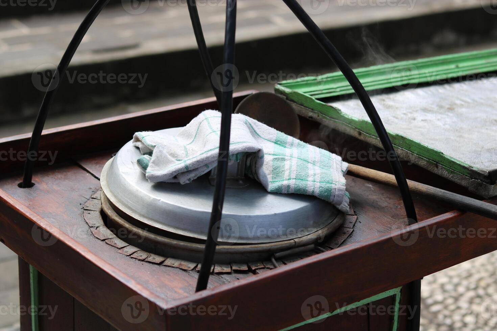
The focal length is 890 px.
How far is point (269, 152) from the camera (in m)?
1.35
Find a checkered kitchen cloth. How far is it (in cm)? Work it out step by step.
Position in the image: (261, 159)
Opposite edges: (133, 140), (344, 173)
Apparent size = √((344 − 133)² + (173 − 140)²) = 214 px
Actual size ≈ 32.1 cm
Depth = focal length × actual size ÷ apparent size = 890 × 32.1 ÷ 214 = 133.5 cm
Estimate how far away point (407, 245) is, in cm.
125.5
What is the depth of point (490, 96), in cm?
174.0
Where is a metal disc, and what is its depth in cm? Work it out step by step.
Position in the image: (195, 206)
Opposite edges: (100, 182), (325, 226)
Apparent size = √((325 − 100)² + (226 − 182)²) = 229 px
Actual size ≈ 32.8 cm
Depth = focal length × actual size ÷ apparent size = 890 × 32.8 ÷ 229 = 127.5 cm
